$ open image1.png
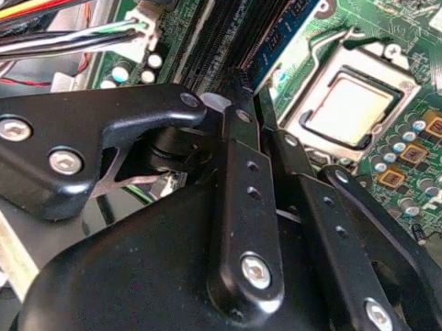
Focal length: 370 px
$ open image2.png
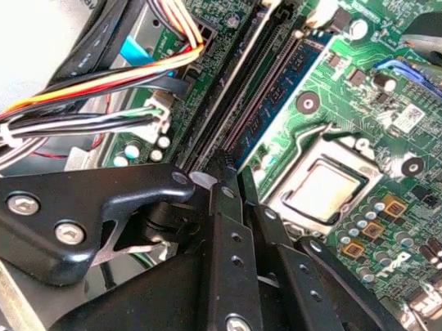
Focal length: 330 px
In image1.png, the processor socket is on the right.
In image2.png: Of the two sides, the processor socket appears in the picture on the right.
